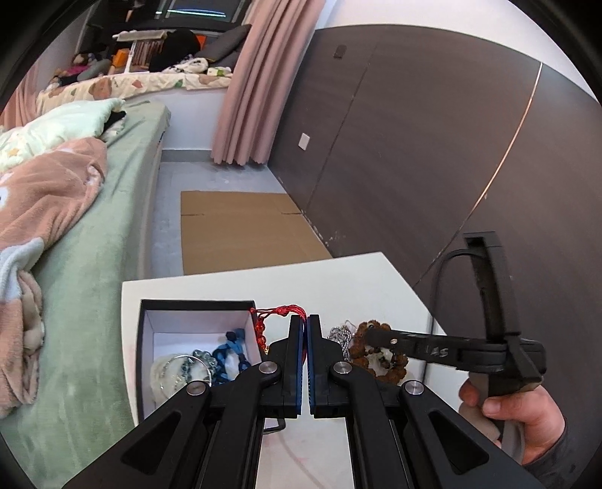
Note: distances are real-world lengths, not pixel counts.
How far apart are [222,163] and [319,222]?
919 mm

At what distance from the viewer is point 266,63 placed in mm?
1020

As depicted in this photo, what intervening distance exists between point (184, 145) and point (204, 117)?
0.790ft

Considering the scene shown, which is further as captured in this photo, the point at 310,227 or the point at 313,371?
the point at 310,227

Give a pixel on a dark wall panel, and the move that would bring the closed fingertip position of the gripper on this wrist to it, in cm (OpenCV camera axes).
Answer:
[432, 143], offset (44.1, -43.8, 49.3)

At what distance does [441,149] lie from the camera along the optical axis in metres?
0.600

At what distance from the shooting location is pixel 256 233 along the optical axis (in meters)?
1.085

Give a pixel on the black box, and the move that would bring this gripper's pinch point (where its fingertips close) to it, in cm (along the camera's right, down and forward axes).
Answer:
(196, 302), offset (-9.3, 0.1, 5.6)

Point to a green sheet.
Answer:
[94,301]

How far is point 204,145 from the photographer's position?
4.673 feet

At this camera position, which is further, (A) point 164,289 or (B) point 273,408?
(A) point 164,289

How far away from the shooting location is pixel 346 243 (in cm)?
105.4

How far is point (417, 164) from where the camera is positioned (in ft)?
2.268

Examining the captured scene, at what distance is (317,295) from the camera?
0.320 meters

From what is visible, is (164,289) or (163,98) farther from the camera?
(163,98)

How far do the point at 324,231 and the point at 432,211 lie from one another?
1.980 feet

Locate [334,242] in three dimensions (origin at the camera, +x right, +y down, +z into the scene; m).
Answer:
(0.154, -0.094, 1.124)

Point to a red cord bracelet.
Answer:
[278, 310]

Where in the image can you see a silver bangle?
(180,370)

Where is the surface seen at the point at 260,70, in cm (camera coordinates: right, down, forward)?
(-26.4, -118.8, 105.6)

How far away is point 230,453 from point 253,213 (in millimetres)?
1226

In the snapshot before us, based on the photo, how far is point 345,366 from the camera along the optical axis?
77 mm
